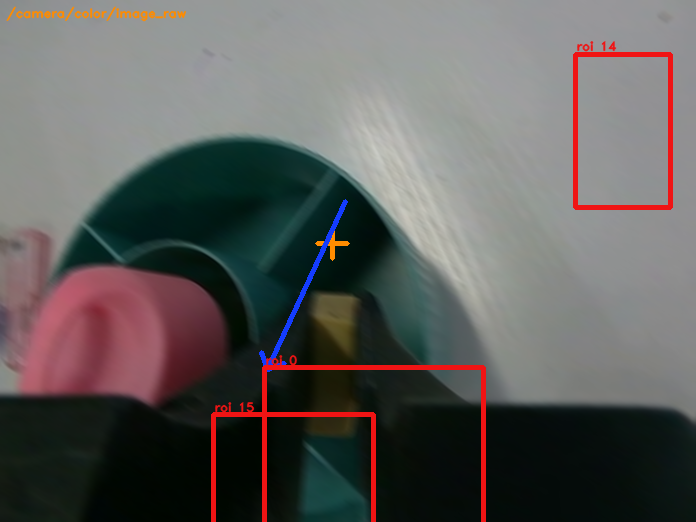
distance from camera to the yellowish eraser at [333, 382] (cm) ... 12.8
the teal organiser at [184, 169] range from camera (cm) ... 19.6
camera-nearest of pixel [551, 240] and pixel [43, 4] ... pixel [551, 240]
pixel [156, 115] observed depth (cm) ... 31.7
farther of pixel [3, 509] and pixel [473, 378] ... pixel [473, 378]
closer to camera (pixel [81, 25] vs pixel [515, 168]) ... pixel [515, 168]
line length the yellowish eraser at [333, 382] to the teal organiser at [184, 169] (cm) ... 10.9
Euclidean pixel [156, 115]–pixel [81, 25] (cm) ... 10.0
